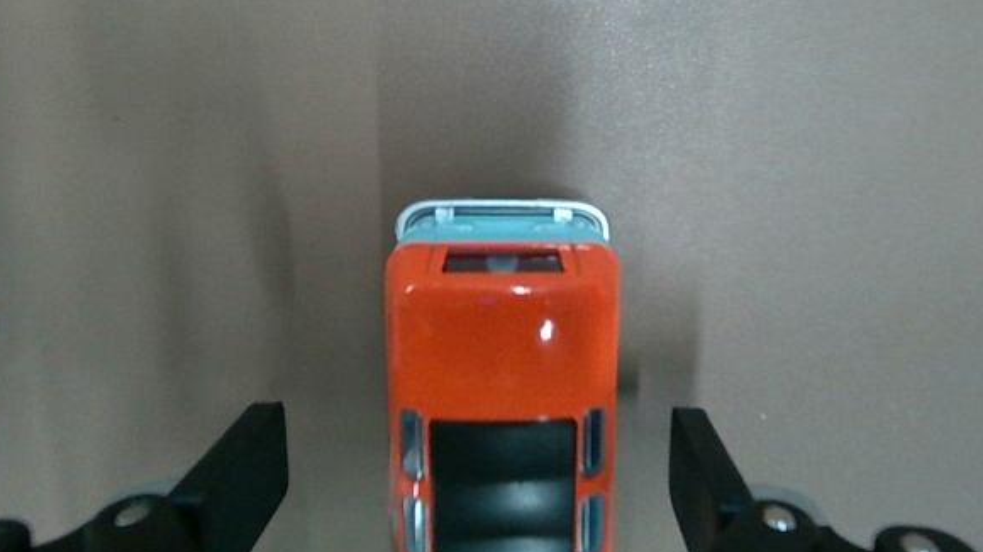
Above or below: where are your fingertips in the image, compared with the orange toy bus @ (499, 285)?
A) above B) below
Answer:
B) below
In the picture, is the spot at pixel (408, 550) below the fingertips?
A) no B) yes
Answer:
B) yes
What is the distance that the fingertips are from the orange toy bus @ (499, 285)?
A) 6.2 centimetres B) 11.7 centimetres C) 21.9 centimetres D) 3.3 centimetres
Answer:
A) 6.2 centimetres
